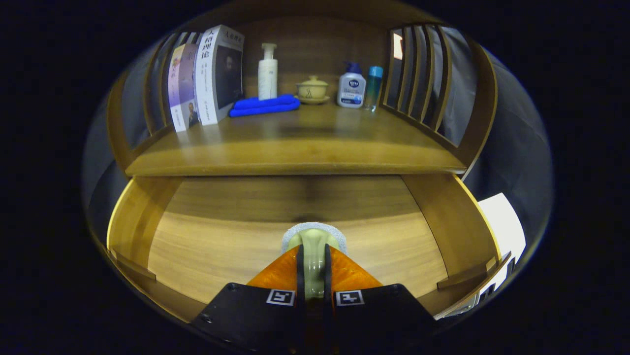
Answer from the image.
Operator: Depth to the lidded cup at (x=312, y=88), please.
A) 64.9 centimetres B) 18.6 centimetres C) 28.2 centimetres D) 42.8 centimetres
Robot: C
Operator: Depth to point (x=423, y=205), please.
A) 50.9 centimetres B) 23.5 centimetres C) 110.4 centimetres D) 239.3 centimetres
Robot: B
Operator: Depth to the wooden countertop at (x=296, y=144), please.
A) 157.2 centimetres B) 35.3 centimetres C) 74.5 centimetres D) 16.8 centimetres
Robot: D
